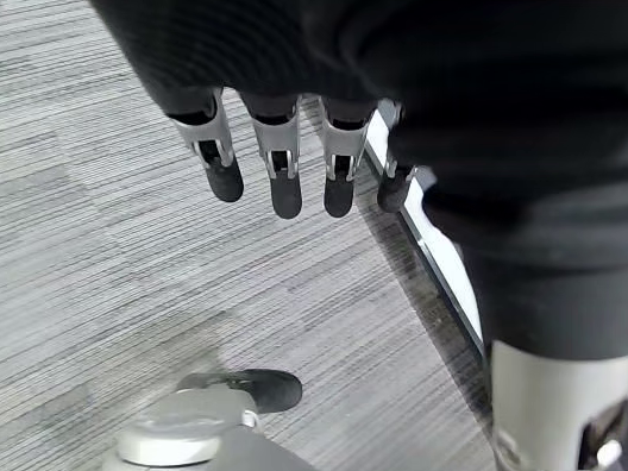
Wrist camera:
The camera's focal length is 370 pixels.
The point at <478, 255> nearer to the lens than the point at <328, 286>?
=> Yes.
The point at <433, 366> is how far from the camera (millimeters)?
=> 576 mm.
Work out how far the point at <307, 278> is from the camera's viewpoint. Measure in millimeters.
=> 570 mm.
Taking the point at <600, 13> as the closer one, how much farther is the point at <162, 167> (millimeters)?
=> 520 mm.
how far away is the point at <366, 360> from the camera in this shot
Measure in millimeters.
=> 556 mm.
